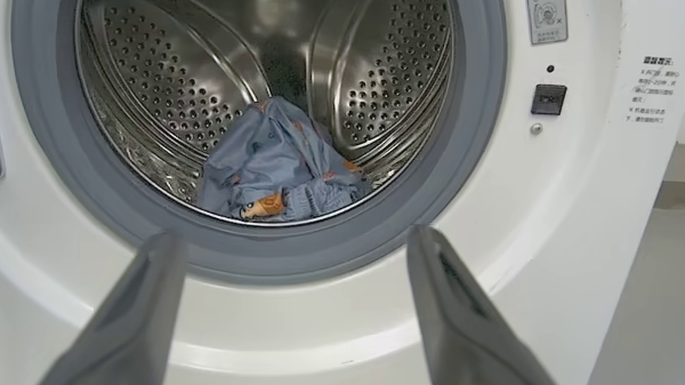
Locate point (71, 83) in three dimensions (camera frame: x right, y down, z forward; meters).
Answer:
(-0.182, -0.072, 0.360)

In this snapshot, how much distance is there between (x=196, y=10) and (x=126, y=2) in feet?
0.261

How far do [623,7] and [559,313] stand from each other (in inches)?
9.37

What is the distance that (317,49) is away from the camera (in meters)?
0.653

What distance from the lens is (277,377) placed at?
18.41 inches

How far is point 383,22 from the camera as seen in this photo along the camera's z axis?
0.622m

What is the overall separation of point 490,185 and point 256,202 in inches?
8.09

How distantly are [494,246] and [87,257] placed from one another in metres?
0.306

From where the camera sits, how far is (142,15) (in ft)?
2.016

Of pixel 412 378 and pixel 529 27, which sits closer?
pixel 529 27

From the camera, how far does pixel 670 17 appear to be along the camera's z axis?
1.129ft

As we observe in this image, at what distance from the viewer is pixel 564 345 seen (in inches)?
18.70

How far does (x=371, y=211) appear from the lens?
0.445 metres

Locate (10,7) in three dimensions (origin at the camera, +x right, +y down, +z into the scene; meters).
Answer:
(-0.198, -0.110, 0.313)

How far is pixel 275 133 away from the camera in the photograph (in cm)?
53.9

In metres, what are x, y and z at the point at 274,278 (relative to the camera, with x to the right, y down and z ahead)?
(-0.054, 0.067, 0.444)

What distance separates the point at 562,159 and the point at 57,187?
1.165 ft

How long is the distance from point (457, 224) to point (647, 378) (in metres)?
0.533

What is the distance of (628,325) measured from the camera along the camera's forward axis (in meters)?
0.884
